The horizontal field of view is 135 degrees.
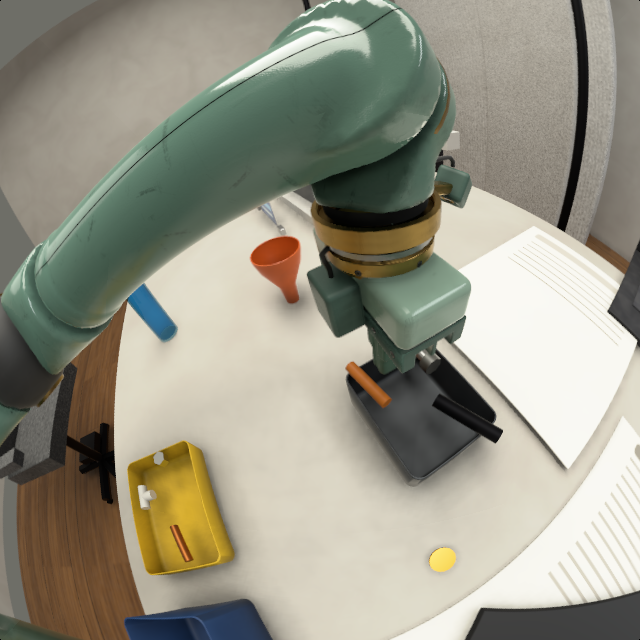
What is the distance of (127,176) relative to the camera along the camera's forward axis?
7.9cm

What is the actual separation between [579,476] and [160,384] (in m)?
0.60

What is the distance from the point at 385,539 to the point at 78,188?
317.9 centimetres

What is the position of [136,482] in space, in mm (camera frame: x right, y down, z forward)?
(-239, 212, 253)

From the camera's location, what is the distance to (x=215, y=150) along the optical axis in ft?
0.25

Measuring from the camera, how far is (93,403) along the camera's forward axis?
4.556 ft

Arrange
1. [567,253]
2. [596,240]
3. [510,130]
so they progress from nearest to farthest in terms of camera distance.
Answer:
[567,253] < [510,130] < [596,240]

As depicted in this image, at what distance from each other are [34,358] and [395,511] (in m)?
0.33

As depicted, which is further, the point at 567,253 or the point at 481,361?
the point at 567,253

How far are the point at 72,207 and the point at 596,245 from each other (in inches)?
190.28

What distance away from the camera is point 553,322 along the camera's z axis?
0.29 meters

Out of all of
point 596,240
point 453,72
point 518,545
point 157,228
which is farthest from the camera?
point 596,240

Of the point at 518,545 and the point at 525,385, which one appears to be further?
the point at 525,385

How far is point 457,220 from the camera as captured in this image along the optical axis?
0.52m

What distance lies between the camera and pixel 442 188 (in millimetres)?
151

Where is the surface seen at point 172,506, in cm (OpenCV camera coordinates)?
(-18.2, 23.0, 24.6)

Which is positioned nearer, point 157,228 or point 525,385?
point 157,228

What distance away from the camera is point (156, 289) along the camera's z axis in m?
0.59

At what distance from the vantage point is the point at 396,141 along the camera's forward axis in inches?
3.11

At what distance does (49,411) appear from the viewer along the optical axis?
2.241 ft

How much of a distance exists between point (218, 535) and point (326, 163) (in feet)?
1.04

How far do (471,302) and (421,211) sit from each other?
29.8cm

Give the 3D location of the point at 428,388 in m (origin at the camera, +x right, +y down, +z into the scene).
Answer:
(0.127, 0.080, 0.295)
